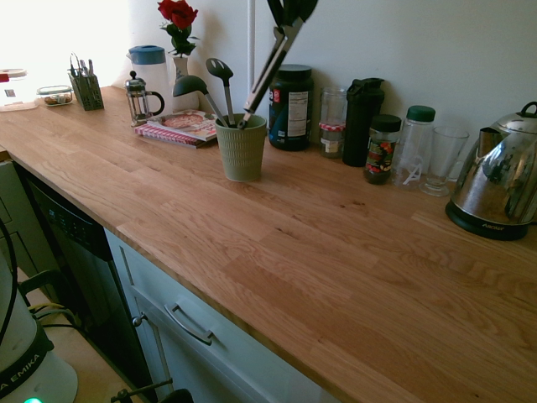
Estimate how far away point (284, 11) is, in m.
0.604
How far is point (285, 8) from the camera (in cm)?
59.9
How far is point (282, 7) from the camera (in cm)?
61.0
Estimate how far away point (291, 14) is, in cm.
60.1
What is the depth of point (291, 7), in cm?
59.0
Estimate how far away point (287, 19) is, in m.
0.613
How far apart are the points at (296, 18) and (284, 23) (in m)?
0.026
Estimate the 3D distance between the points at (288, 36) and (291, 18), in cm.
3.6
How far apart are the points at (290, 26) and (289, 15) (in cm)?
1.9
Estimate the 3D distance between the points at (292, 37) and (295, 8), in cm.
5.0
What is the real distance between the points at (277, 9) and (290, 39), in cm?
5.6
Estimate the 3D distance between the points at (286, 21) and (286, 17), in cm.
0.8
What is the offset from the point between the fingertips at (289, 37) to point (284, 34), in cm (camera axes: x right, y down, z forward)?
-1.0, -0.3, -0.8
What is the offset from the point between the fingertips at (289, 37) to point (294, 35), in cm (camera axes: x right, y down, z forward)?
0.7, 0.2, -1.1
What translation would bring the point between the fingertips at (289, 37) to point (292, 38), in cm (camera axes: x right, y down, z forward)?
0.4, 0.7, -1.1
